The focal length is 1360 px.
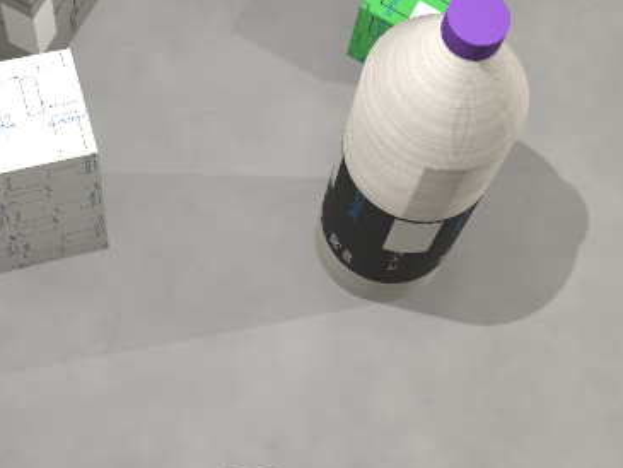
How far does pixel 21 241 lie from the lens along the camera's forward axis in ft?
2.760

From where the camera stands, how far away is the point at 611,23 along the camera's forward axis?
99.2 centimetres

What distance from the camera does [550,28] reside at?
985mm

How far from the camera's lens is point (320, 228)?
884mm

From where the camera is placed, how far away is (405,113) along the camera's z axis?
0.671 m
